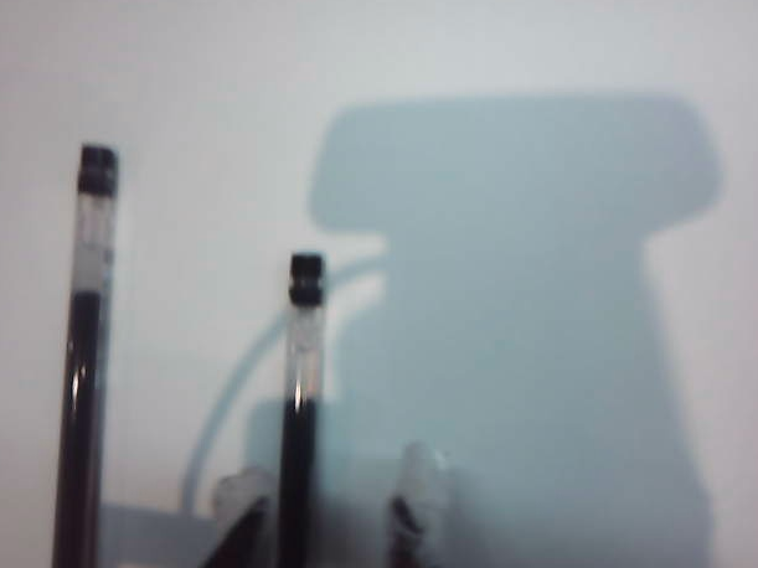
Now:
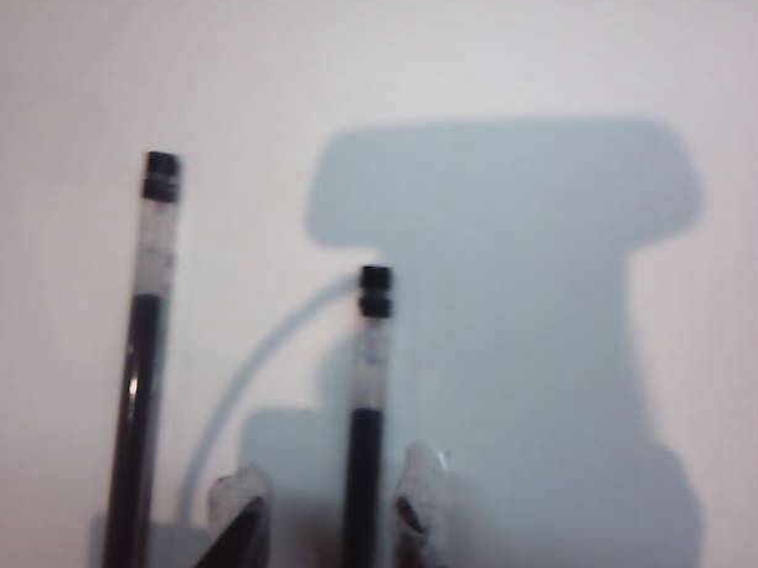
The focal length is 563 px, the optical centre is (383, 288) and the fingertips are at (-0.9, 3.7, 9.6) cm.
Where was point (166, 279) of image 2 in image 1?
[105, 275]
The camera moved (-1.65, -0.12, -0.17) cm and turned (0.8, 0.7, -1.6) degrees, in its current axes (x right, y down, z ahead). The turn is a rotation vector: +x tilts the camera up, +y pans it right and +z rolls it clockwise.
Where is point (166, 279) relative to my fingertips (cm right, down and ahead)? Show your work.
In image 1: (105, 275)
Lens distortion: small
Corrected for the turn = (105, 275) rotated by (-0.8, -0.7, 1.6) degrees = (97, 275)
Parallax in x = 97 - 166 = -69 px
Pixels from centre = 97 - 383 = -286 px
Depth = (focal length * move right - pixels from centre * move ahead) / parallax = (563 * (-1.65) - (-286) * (-0.17)) / (-69) = (-928.95 - 48.62) / (-69) = -977.57 / (-69) = 14.2 cm
Right of the camera = (x - centre x) * depth / focal length = (166 - 383) * 14.2 / 563 = -5.5 cm
Down from the camera = (y - centre y) * depth / focal length = (279 - 288) * 14.2 / 563 = -0.2 cm
Offset = (right, down, depth) - fingertips = (-5.5, -0.2, 14.2) - (-0.9, 3.7, 9.6) = (-4.6, -3.9, 4.6) cm
Between the fingers? no
